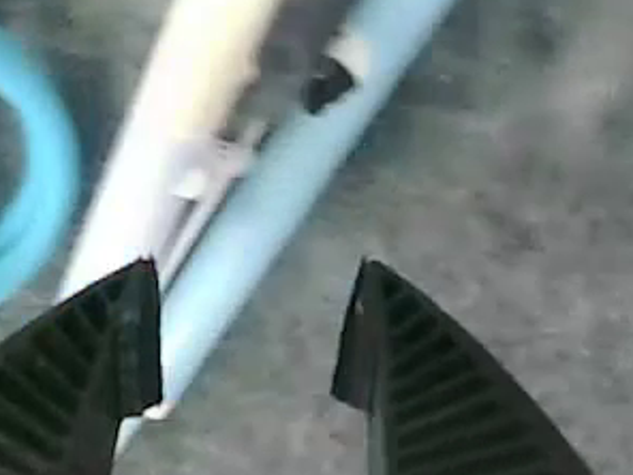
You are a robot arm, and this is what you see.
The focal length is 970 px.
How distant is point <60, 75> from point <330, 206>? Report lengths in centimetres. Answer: Roughly 4.6 cm.
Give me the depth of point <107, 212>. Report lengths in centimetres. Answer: Its depth is about 13.7 cm.
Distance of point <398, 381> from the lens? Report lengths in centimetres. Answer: Around 11.0 cm.
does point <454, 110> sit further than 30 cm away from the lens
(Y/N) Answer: N
